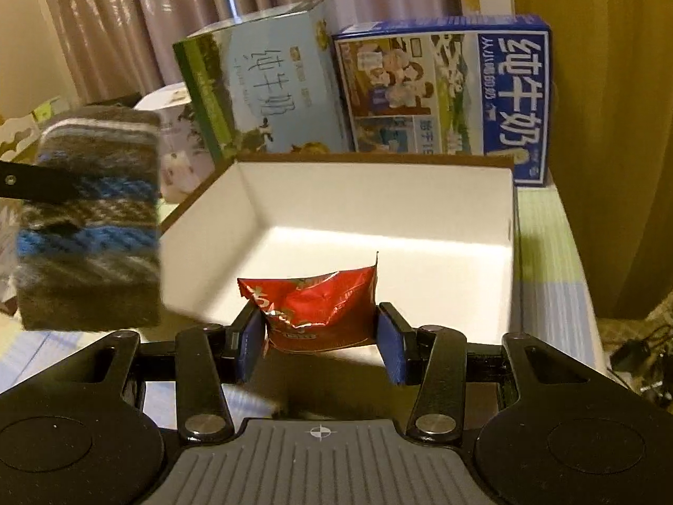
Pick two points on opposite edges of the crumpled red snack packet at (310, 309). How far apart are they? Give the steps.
Real size ≈ 2.6 cm
Endpoints: (307, 277), (316, 352)
Apparent size = sqrt((316 - 307)^2 + (352 - 277)^2) = 76 px
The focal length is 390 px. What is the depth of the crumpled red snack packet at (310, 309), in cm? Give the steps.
Depth = focal length * real size / apparent size = 390 * 2.6 / 76 = 13.3 cm
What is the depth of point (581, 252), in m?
0.65
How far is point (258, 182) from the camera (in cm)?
51.2
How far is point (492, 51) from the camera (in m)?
0.41
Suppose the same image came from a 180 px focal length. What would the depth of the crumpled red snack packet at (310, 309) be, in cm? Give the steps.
Depth = focal length * real size / apparent size = 180 * 2.6 / 76 = 6.2 cm
